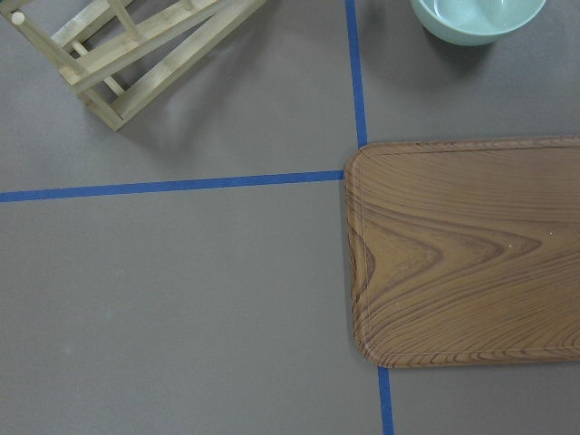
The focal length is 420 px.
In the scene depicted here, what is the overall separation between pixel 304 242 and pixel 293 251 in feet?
0.046

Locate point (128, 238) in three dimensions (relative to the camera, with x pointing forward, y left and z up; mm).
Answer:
(425, 163, -19)

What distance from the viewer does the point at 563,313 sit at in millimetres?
395

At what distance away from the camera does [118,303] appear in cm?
41.6

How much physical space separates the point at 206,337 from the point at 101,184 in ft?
0.624

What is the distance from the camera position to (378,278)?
402 millimetres

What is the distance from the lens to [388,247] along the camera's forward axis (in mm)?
406

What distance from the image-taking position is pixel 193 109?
44.3 centimetres

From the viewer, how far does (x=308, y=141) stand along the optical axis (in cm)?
43.5

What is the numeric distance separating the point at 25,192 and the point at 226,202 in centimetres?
20.9

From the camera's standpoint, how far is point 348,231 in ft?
1.363

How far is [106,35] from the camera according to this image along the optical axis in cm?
45.7

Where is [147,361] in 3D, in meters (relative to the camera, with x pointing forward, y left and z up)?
(0.407, 0.138, -0.137)

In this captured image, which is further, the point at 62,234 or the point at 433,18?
the point at 62,234

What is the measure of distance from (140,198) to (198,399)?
0.675 ft

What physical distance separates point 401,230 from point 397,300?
0.219 feet

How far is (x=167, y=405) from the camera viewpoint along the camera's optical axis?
40.1 cm

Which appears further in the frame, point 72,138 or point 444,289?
point 72,138

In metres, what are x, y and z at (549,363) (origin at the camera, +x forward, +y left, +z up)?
(0.397, -0.245, -0.136)

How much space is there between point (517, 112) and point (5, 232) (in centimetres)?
53.9
